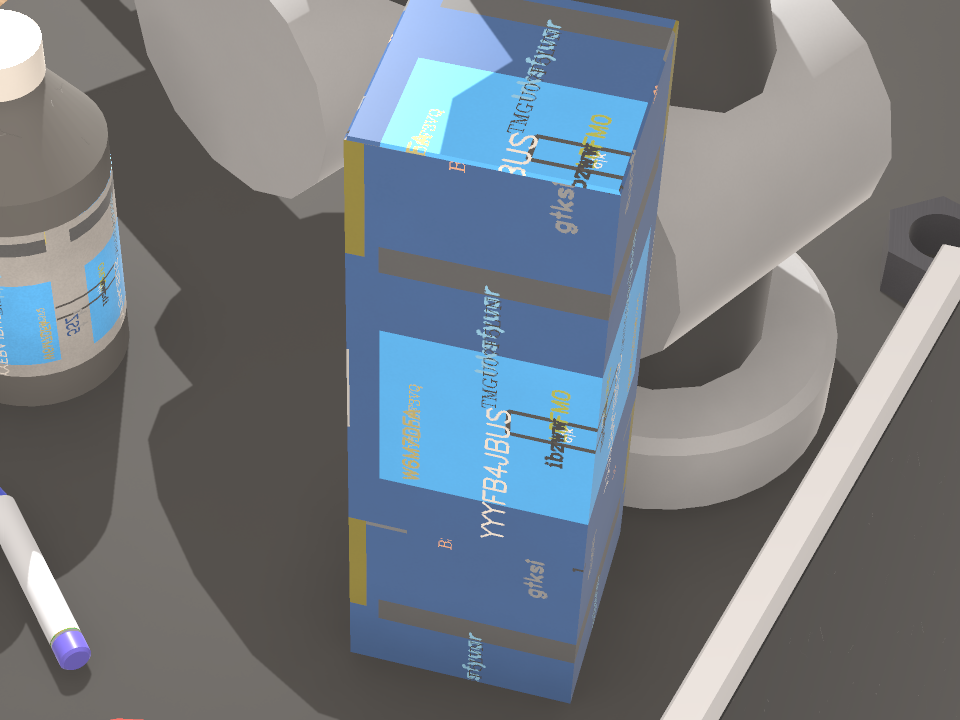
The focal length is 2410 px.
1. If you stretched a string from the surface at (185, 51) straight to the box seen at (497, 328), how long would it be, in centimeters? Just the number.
20.3
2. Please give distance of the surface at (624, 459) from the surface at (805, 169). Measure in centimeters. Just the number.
10.6
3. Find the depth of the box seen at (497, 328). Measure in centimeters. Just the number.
63.9
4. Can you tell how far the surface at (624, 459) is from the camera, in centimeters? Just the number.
75.7
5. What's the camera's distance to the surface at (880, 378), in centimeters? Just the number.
56.6
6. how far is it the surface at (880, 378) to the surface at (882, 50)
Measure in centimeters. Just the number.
43.8
